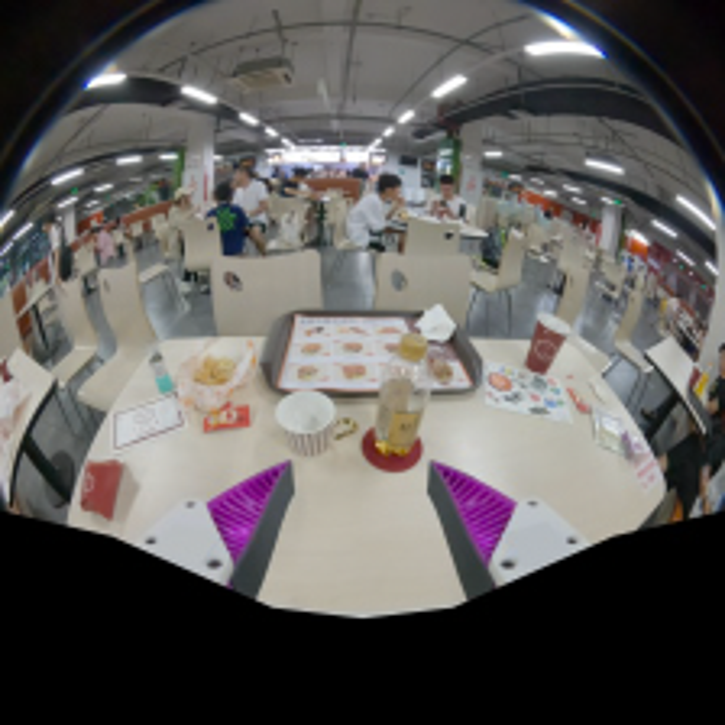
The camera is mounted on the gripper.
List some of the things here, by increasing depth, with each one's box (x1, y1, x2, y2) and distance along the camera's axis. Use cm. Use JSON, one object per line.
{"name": "glass bottle", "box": [375, 333, 430, 456], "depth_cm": 30.8}
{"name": "red round coaster", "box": [362, 430, 424, 473], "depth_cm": 37.6}
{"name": "food basket", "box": [175, 340, 259, 414], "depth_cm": 39.0}
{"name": "red sauce packet", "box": [204, 405, 249, 434], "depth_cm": 40.8}
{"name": "striped white mug", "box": [275, 392, 337, 456], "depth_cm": 41.7}
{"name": "small teal bottle", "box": [149, 350, 175, 395], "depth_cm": 42.1}
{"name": "red paper cup", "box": [524, 314, 570, 375], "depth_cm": 51.1}
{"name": "dark serving tray", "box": [259, 311, 482, 398], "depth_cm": 58.6}
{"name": "crumpled white napkin", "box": [414, 304, 456, 343], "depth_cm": 64.7}
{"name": "beige chair", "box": [210, 249, 324, 337], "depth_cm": 79.6}
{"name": "beige chair", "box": [375, 256, 469, 330], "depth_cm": 85.7}
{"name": "beige chair", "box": [557, 269, 608, 372], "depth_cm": 131.3}
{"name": "beige chair", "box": [405, 217, 460, 256], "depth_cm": 166.5}
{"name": "beige chair", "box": [469, 230, 524, 333], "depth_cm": 177.3}
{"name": "beige chair", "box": [181, 217, 223, 275], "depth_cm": 178.7}

